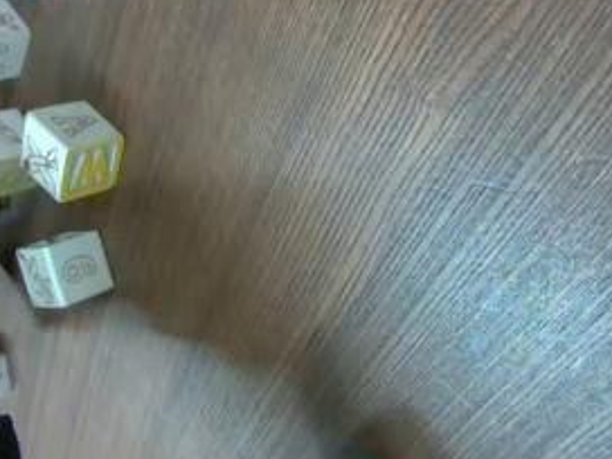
**Please work out how wide the yellow-faced cube @ (70, 138) is.**
About 1.6 inches.

**Find the depth of the yellow-faced cube @ (70, 138).**
About 12.1 inches.

